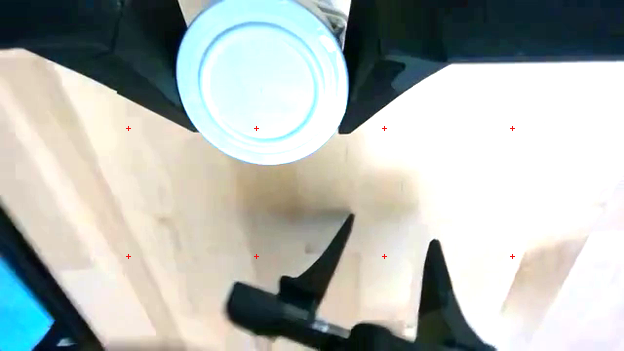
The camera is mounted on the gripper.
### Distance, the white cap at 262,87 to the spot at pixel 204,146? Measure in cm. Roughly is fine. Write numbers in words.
fifteen centimetres

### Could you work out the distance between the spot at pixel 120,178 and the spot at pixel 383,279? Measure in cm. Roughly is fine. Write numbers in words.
twenty-three centimetres

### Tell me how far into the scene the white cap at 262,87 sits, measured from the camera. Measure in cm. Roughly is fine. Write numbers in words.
eight centimetres

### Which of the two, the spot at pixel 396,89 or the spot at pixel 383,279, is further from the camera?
the spot at pixel 383,279

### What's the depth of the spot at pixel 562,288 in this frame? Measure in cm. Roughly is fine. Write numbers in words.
twenty-nine centimetres

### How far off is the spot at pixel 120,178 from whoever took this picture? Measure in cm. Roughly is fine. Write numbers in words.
twenty-three centimetres

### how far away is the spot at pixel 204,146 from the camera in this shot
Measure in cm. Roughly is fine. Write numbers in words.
twenty-two centimetres

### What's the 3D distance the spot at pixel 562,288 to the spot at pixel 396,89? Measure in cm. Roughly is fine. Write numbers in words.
thirty-four centimetres

